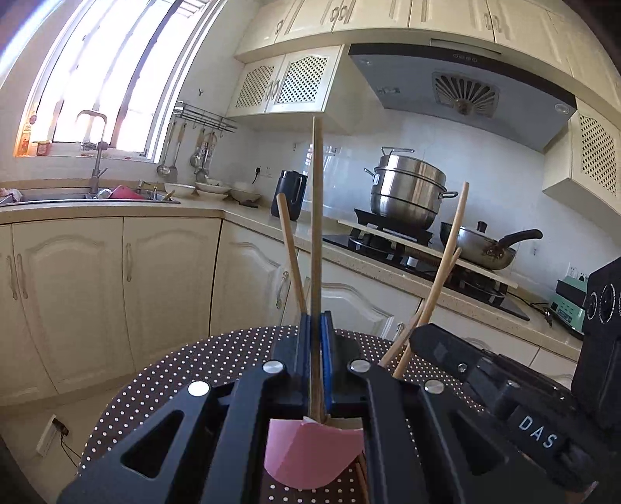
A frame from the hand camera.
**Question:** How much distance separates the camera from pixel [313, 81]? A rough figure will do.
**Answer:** 96 centimeters

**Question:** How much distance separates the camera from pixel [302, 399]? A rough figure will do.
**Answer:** 7 centimeters

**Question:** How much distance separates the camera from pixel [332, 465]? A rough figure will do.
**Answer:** 12 centimeters

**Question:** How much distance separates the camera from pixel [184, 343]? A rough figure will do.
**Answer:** 95 centimeters

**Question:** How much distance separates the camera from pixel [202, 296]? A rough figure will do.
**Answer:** 99 centimeters

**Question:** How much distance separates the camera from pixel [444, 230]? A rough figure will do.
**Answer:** 75 centimeters

